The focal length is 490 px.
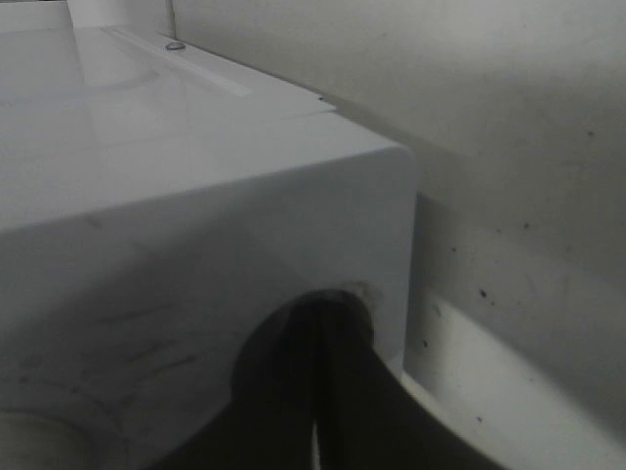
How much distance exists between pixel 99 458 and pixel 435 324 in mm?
91

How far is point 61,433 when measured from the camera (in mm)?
84

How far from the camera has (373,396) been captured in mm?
80

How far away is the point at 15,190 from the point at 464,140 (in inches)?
3.65

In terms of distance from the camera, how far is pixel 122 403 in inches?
3.56

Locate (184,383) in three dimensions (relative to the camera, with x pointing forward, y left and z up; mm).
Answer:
(96, 24, -28)

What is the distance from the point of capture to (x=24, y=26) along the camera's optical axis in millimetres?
737

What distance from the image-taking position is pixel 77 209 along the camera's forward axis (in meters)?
0.076

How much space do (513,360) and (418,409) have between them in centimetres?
5.4

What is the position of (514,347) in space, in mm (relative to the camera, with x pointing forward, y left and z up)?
(119, -48, -27)

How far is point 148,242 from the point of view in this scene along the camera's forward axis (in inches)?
3.19

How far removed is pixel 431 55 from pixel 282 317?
0.072 meters

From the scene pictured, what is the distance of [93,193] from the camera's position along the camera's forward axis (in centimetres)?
8.0

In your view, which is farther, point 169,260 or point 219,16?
point 219,16

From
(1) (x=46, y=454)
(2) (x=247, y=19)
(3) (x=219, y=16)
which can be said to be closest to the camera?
(1) (x=46, y=454)

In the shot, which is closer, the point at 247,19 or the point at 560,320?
the point at 560,320

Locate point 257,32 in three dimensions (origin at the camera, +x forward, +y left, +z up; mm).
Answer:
(203, 23, 84)

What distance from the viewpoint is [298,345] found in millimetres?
97

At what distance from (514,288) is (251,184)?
2.62 inches

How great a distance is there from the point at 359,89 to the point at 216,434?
11.0cm

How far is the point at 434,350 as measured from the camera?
14.7 cm

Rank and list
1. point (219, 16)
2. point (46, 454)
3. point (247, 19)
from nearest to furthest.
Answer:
point (46, 454), point (247, 19), point (219, 16)
